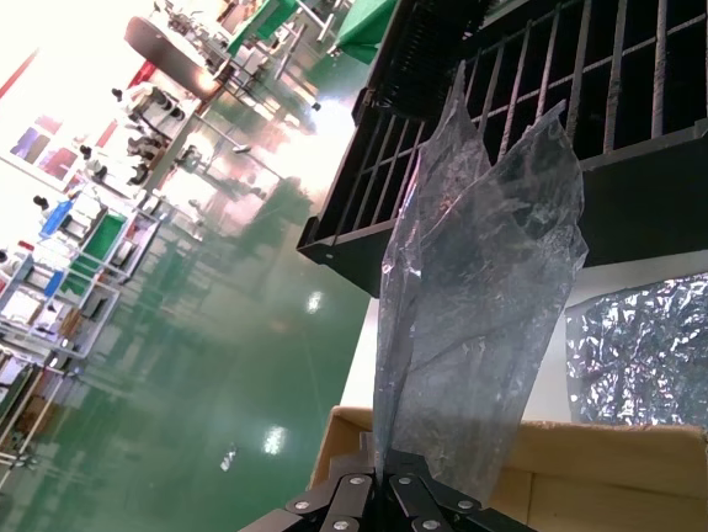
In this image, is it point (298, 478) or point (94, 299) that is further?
point (94, 299)

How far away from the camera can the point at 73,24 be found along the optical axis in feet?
21.02

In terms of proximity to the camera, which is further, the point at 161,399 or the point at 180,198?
the point at 180,198

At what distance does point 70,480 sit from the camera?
4071 millimetres

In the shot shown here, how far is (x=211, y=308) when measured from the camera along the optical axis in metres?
3.82

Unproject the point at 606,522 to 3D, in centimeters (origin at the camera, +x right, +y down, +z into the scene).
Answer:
(20.3, 20.7, 38.2)

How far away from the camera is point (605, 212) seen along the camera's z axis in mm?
422

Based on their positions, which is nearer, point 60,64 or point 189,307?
point 189,307

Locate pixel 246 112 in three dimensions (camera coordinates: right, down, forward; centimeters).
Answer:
(-134.1, -192.0, 606.6)

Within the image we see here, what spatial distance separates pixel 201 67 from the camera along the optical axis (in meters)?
6.78

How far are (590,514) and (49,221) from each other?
647.7cm

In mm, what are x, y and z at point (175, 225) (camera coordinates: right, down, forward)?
(-2217, -497, 6005)

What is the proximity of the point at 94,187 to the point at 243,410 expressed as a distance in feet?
15.32

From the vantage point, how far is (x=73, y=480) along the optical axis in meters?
4.02

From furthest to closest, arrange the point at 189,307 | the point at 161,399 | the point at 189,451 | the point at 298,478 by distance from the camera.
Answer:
1. the point at 189,307
2. the point at 161,399
3. the point at 189,451
4. the point at 298,478

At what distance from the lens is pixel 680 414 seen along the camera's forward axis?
1.214ft

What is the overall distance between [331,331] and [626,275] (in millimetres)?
2014

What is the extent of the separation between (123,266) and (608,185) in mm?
6610

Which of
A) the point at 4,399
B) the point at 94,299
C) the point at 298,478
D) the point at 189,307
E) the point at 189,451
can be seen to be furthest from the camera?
the point at 94,299

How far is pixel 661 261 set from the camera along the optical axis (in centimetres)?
45.2

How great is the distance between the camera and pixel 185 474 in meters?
2.76

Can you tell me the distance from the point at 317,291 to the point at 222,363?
92.2cm

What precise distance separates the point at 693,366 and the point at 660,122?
0.20 metres
